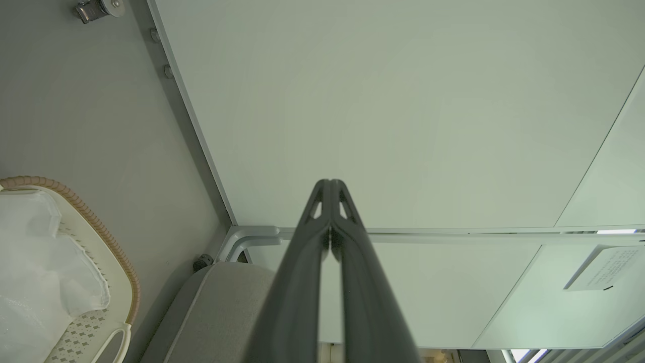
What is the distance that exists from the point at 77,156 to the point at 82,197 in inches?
3.11

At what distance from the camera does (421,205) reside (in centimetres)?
81.3

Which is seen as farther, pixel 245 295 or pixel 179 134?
pixel 179 134

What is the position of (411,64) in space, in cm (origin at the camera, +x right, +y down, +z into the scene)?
(20.3, -25.0, 55.9)

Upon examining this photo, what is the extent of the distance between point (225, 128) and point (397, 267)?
0.840 metres

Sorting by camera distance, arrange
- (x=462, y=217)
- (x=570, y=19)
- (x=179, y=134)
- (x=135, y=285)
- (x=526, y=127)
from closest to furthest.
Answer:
(x=135, y=285) → (x=570, y=19) → (x=526, y=127) → (x=179, y=134) → (x=462, y=217)

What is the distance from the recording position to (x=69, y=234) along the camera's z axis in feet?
1.110

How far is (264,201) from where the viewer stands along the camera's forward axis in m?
0.854

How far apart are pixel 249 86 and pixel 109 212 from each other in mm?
420

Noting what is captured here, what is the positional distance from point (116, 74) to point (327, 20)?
47.6 cm

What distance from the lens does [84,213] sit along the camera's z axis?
0.321 m

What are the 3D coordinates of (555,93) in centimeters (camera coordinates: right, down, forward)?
(55.3, -19.3, 56.0)

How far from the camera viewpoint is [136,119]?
1.883 feet

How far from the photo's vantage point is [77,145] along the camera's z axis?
17.29 inches

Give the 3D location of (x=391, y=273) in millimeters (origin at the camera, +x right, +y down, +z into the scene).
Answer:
(290, 418, 1028)

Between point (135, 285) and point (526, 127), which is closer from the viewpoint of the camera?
point (135, 285)

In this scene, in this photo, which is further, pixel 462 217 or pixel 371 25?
pixel 462 217

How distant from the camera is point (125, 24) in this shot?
536 millimetres

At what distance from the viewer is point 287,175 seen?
2.557ft

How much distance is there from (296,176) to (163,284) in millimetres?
477

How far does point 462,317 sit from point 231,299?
1156mm

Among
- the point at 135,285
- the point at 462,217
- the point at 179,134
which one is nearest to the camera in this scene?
the point at 135,285

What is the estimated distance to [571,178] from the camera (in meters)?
0.699
